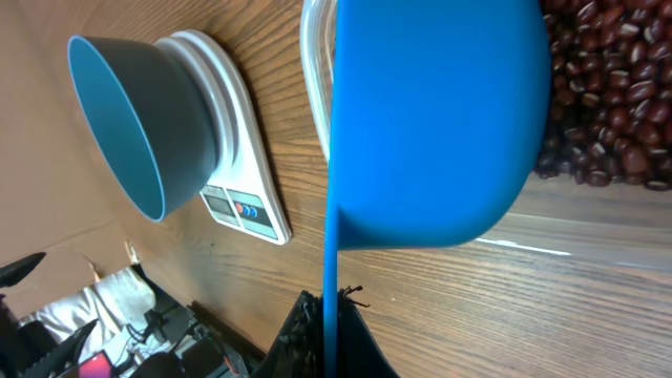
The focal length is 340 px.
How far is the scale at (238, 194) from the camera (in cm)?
34.3
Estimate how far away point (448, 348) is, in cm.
26.6
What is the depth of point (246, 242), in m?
0.451
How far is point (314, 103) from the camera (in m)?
0.159
